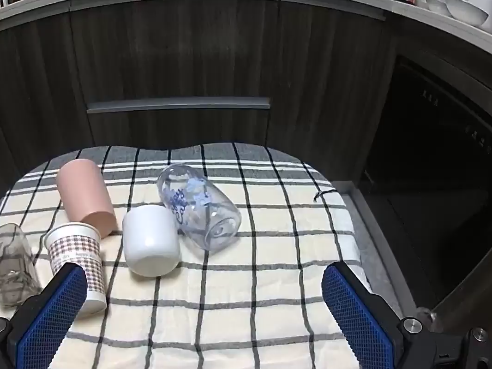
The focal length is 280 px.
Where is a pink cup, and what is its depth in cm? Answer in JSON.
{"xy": [80, 184], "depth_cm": 36.6}
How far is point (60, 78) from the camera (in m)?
0.777
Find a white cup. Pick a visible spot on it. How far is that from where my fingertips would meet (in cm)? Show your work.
Where the fingertips would meet: pixel (206, 261), depth ≈ 12.9 cm
White cup: pixel (149, 228), depth ≈ 31.2 cm
Forward = object depth - fingertip depth = 31.2 - 12.9 = 18.3 cm
Right of the fingertips ≈ -6.2 cm
Down from the fingertips ≈ 1.4 cm
Total distance = √(forward² + right² + down²) = √(18.3² + (-6.2)² + 1.4²) = 19.4 cm
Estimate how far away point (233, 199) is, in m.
0.436
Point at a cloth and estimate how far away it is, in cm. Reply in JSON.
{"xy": [221, 361], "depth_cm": 24.8}
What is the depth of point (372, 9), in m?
0.635
